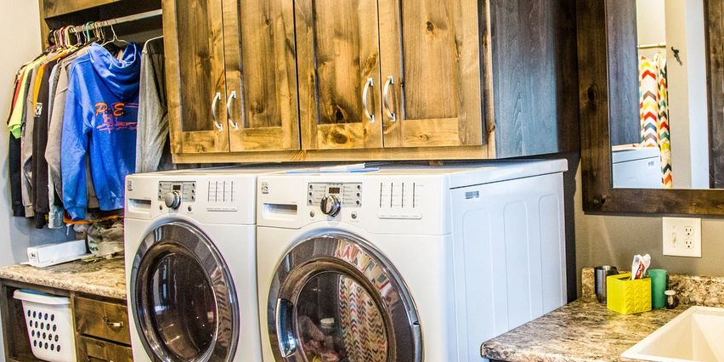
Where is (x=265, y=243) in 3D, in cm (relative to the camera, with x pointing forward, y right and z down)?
(218, -26, 17)

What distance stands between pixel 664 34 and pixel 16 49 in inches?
109

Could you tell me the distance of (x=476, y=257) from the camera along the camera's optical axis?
190 cm

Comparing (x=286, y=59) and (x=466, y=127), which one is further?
(x=286, y=59)

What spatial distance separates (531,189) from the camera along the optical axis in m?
2.14

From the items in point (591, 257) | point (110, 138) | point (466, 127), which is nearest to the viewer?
point (466, 127)

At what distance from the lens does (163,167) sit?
3.29 metres

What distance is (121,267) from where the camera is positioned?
3303mm

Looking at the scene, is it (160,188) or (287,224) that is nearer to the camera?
(287,224)

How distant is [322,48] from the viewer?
7.64ft

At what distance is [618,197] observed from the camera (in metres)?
2.30

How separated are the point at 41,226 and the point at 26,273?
0.21m

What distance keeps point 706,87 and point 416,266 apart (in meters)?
0.99

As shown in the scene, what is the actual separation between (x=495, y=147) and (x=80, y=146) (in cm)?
190

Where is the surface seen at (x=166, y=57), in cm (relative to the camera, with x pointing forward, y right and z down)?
(284, -69, -44)

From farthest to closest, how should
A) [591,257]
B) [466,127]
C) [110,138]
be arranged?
1. [110,138]
2. [591,257]
3. [466,127]

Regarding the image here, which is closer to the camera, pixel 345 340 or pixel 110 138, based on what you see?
pixel 345 340

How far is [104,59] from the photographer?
3223 millimetres

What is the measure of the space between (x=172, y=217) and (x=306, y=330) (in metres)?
0.64

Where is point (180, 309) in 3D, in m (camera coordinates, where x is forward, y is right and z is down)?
(2.56, -0.58, 0.41)

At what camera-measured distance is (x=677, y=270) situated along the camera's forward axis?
2.23m

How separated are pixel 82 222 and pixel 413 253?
80.7 inches

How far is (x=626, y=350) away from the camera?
1788mm
